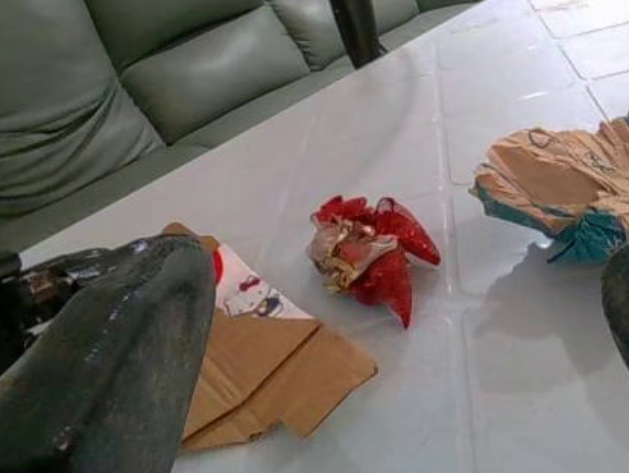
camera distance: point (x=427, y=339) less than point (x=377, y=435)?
No.
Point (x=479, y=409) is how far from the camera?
23.2 cm.
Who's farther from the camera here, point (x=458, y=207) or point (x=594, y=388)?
Point (x=458, y=207).
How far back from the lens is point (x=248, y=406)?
26.7 cm.
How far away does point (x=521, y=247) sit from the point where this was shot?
31.1 cm.
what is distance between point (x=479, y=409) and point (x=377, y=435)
4.0 cm.
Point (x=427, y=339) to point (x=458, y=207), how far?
11.4 cm.
